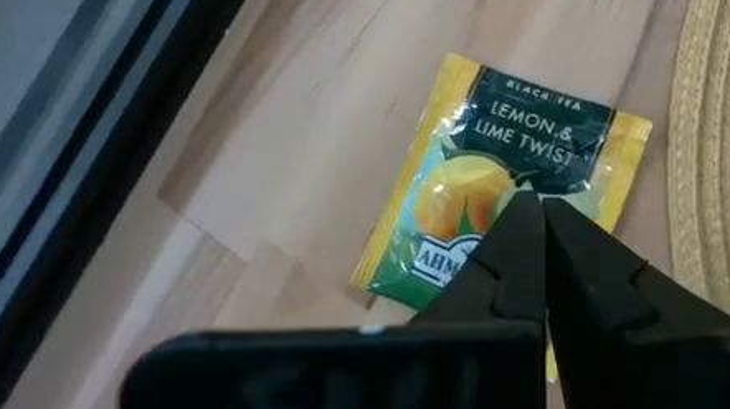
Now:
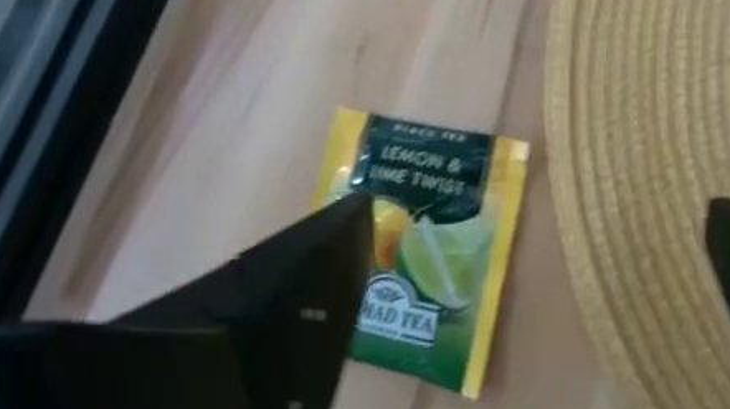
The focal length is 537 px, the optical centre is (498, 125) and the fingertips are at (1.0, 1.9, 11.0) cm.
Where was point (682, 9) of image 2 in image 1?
out of view
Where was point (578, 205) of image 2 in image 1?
[697, 199]
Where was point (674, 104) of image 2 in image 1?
out of view
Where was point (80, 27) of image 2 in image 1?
out of view
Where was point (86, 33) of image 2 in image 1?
out of view
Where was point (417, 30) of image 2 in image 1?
out of view
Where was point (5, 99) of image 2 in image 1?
[119, 11]
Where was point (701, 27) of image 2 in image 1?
out of view
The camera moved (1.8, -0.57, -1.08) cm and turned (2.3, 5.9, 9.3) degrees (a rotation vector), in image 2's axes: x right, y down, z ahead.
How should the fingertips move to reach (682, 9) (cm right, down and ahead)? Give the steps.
Match in image 1: out of view, so can't triangulate
Estimated depth ≈ 17.0 cm
Right of the camera = (x − centre x) × depth / focal length = (682 − 498) × 17.0 / 537 = 5.8 cm
Down from the camera = (y − centre y) × depth / focal length = (9 − 125) × 17.0 / 537 = -3.7 cm
From the fingertips = (right, down, depth) − fingertips = (5.8, -3.7, 17.0) − (1.0, 1.9, 11.0) = (4.8, -5.6, 6.0) cm
Between the fingers? no
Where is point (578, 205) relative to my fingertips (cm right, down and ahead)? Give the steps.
Match in image 1: (697, 199)
Lens distortion: small
Corrected for the turn = (697, 199) rotated by (-2.3, -5.9, -9.3) degrees = (648, 190)
Parallax in x = 648 − 578 = 70 px
Pixels from centre = 648 − 498 = 150 px
Depth = (focal length × move right − pixels from centre × move ahead) / parallax = (537 × 1.8 − 150 × (-1.08)) / 70 = (966.6 − (-162)) / 70 = 1128.6 / 70 = 16.1 cm
Right of the camera = (x − centre x) × depth / focal length = (578 − 498) × 16.1 / 537 = 2.4 cm
Down from the camera = (y − centre y) × depth / focal length = (205 − 125) × 16.1 / 537 = 2.4 cm
From the fingertips = (right, down, depth) − fingertips = (2.4, 2.4, 16.1) − (1.0, 1.9, 11.0) = (1.4, 0.5, 5.1) cm
Between the fingers? no
